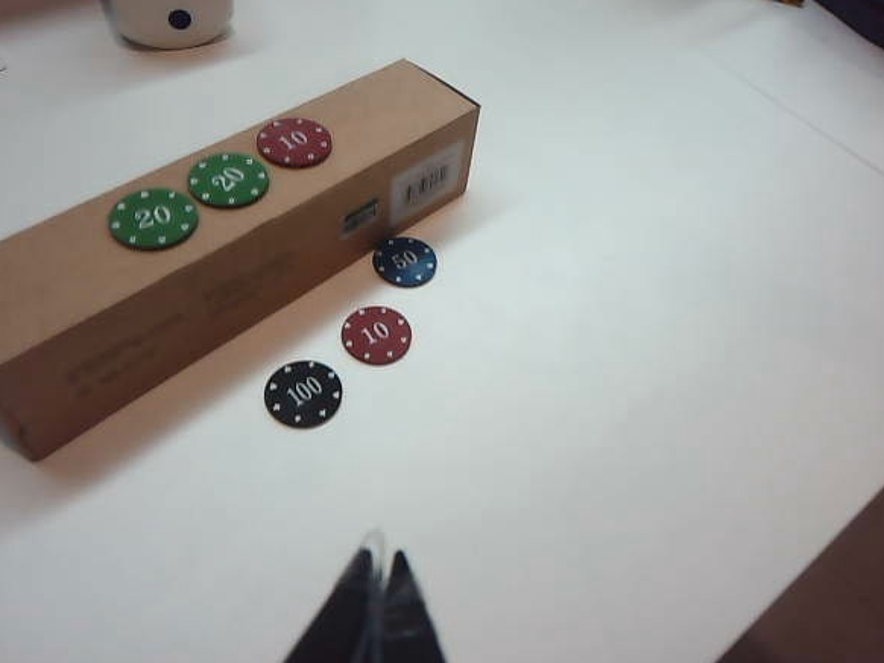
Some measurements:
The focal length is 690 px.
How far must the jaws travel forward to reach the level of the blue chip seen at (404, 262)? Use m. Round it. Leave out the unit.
0.31
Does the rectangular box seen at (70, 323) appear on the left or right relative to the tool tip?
left
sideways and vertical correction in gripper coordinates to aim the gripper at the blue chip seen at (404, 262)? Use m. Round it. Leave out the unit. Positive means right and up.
(-0.02, -0.10)
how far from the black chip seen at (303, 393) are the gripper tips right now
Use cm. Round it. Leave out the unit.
26
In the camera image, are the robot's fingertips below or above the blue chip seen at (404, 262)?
Below
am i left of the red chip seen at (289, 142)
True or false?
False
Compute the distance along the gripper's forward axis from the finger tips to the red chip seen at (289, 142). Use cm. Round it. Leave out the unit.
29
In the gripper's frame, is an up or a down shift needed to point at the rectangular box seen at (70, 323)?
down
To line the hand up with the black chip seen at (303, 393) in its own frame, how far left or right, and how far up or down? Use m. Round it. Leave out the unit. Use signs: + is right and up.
(-0.07, -0.13)
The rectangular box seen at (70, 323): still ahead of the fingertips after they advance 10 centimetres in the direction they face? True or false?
True
